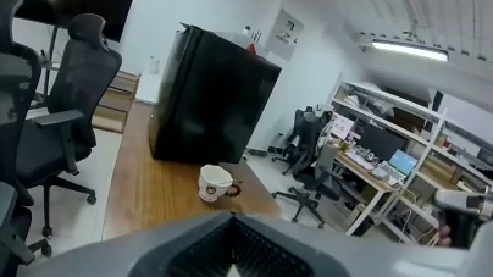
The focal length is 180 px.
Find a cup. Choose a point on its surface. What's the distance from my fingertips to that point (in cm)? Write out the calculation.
Where the fingertips would meet: pixel (238, 209), depth: about 11.0 cm
Cup: pixel (216, 188), depth: about 52.4 cm
Forward = object depth - fingertip depth = 52.4 - 11.0 = 41.4 cm
Right of the fingertips: about -3.6 cm
Down from the fingertips: about 13.6 cm
Total distance = sqrt(forward^2 + right^2 + down^2) = sqrt(41.4^2 + (-3.6)^2 + 13.6^2) = 43.7 cm
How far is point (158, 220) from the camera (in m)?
0.420
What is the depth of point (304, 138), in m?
2.589
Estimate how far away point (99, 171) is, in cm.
133.3
